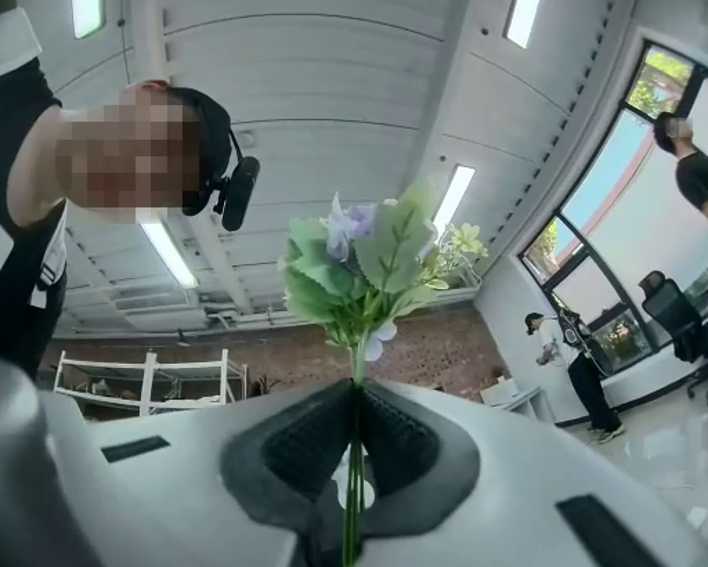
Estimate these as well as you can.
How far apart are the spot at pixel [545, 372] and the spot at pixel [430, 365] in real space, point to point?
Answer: 169.0 cm
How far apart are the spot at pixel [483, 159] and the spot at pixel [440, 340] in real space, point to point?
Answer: 252.5 cm
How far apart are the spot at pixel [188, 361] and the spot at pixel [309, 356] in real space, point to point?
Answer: 176.8 cm
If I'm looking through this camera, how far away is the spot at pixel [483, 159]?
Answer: 171.3 cm
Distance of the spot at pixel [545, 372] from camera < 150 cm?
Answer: No
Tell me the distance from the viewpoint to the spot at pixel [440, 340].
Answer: 303.0 cm
